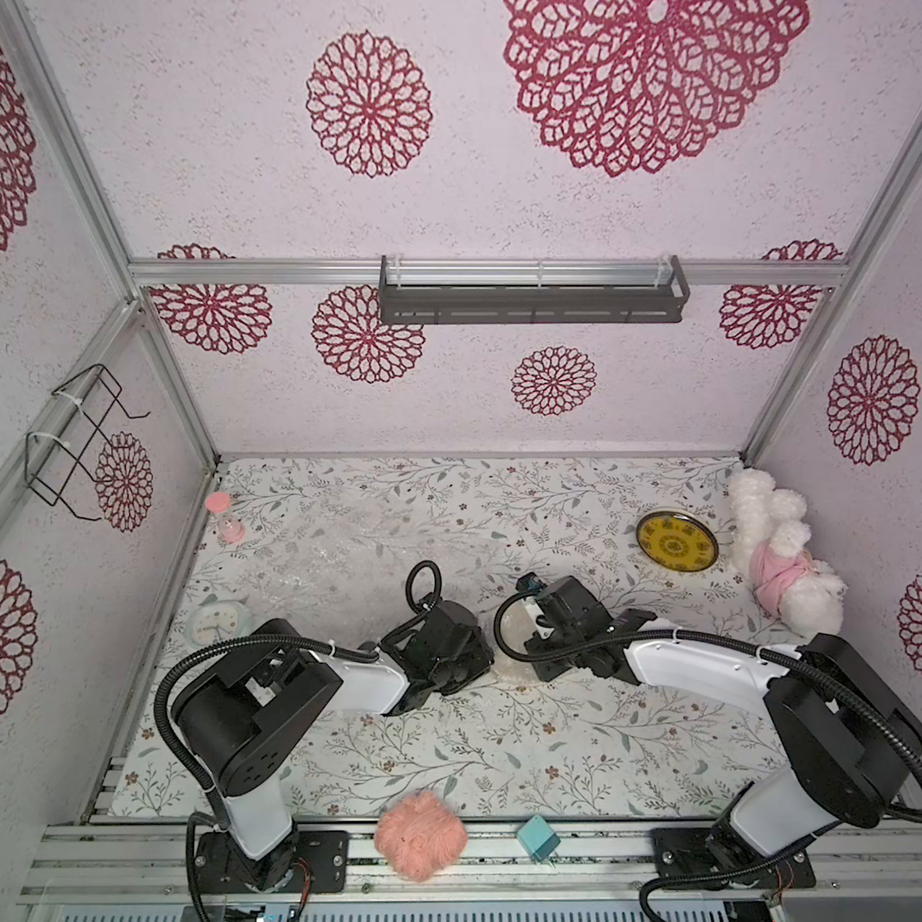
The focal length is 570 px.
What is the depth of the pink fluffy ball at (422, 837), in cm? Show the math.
True span ≈ 11.7 cm
Edges: (376, 837), (467, 837)
Span in the image = 467 - 376 = 91 px
Distance from the camera = focal length · true span / span in the image = 570 · 11.7 / 91 = 73.3 cm
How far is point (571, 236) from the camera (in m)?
0.920
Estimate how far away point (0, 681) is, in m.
0.710
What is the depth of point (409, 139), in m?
0.810
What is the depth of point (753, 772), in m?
0.830
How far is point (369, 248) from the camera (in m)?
0.931
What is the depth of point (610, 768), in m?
0.833
